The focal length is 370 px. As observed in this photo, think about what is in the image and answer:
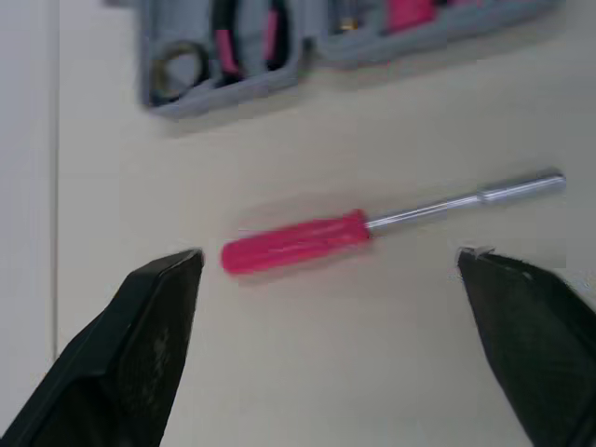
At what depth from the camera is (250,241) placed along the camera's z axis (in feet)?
0.700

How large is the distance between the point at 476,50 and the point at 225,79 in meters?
0.147

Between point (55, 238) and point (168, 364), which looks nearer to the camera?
point (168, 364)

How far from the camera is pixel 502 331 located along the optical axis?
0.081m

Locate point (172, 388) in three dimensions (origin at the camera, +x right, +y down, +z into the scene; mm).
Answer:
(-26, 33, 76)

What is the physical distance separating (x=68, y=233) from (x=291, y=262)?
208 mm

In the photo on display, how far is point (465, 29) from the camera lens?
0.590 ft

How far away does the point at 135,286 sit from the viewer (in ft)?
0.229

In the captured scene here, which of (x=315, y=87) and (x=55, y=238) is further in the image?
(x=55, y=238)

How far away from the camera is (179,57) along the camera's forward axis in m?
0.256

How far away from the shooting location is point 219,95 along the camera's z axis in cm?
23.4

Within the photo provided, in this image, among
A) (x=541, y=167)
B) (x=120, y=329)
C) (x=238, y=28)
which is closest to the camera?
(x=120, y=329)

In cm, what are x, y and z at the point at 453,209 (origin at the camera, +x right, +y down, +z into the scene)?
(7.6, -0.9, 18.2)

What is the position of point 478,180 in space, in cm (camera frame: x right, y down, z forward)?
(8.8, -2.3, 18.0)

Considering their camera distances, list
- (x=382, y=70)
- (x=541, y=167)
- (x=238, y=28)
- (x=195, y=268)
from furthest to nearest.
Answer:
1. (x=238, y=28)
2. (x=382, y=70)
3. (x=541, y=167)
4. (x=195, y=268)

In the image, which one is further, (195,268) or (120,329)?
(195,268)

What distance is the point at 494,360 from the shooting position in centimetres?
8.5

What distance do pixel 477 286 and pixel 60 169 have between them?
341 mm

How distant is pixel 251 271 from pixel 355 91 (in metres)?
0.119

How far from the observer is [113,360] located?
0.056 metres

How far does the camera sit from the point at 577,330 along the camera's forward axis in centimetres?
6.1

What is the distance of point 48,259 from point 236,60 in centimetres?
22.6

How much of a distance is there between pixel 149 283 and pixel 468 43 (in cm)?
19.6
